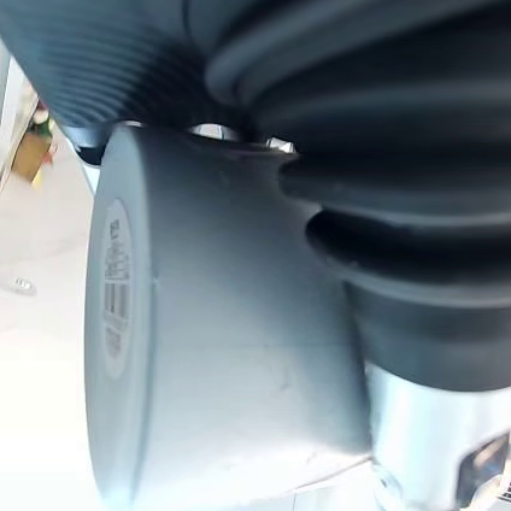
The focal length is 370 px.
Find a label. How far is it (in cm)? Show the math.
Location: (116, 245)
Edge pixels: (118, 199), (118, 377)
Span in the image = 377 - 199 = 178 px
Physical span ≈ 3.8 cm
Distance = focal length · physical span / span in the image = 370 · 3.8 / 178 = 7.9 cm
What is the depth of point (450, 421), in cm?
6.2
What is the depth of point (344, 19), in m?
0.049
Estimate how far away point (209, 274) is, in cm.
6.8
